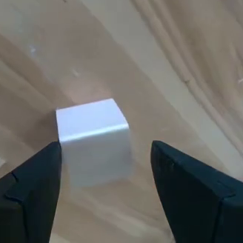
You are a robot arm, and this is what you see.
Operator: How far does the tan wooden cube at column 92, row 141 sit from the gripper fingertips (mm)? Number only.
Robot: 11
